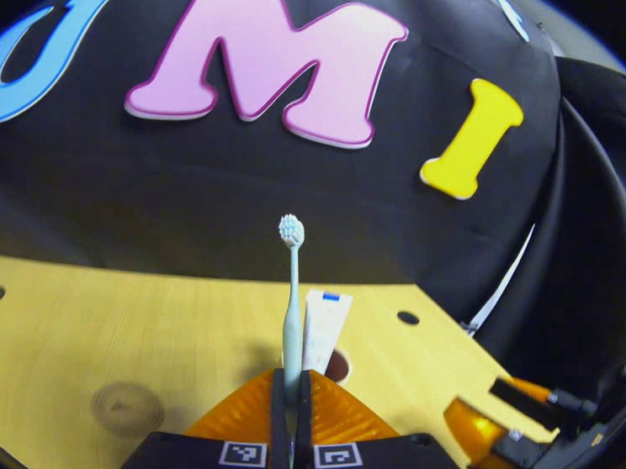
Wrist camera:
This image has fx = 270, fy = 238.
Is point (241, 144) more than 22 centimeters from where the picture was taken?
Yep
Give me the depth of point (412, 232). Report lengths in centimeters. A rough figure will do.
Estimated at 54 centimeters.
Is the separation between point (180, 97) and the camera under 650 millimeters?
Yep
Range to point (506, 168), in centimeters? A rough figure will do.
It's 51 centimeters away.
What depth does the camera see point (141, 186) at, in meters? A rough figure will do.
The camera is 0.32 meters from point (141, 186).
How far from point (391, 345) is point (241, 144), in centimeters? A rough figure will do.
The distance is about 47 centimeters.
